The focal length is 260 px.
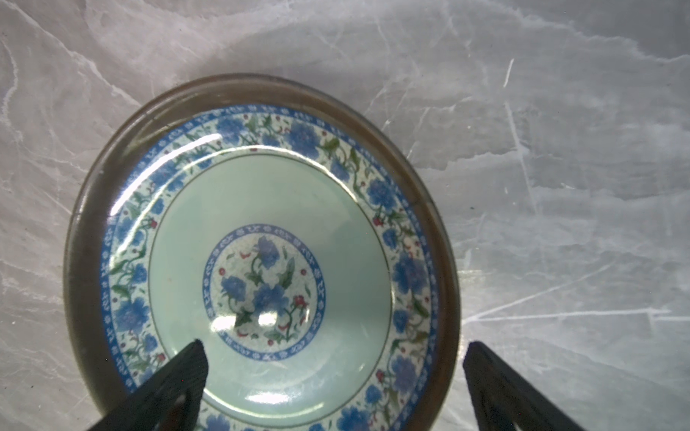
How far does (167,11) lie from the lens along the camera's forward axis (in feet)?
0.406

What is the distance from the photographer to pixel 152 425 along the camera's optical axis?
0.067 m

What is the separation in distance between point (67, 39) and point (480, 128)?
0.216 meters

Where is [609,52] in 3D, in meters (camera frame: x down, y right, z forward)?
(-0.067, 0.116, 0.113)

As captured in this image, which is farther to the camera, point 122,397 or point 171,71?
point 171,71

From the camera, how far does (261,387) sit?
0.358ft

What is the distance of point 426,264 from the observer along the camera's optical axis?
0.087 meters

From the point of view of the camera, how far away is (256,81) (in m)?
0.087

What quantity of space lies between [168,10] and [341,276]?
0.489 feet

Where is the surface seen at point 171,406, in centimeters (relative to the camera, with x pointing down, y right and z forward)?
(5.2, -5.1, 7.4)

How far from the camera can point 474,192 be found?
0.405 ft

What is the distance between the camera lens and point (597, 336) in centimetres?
12.8

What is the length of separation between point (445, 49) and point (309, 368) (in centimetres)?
14.4

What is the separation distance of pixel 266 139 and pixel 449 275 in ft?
0.260

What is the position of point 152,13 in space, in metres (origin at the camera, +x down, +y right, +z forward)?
(-0.096, -0.097, 0.124)

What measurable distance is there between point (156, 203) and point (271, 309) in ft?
0.212

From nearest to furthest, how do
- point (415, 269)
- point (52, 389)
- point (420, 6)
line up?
point (415, 269)
point (420, 6)
point (52, 389)

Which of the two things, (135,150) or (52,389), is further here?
(52,389)

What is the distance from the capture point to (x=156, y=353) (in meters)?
0.112

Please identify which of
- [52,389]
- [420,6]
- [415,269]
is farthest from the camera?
[52,389]

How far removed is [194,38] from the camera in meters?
0.124

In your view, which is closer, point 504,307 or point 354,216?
point 354,216

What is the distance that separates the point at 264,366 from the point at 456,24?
0.165 m
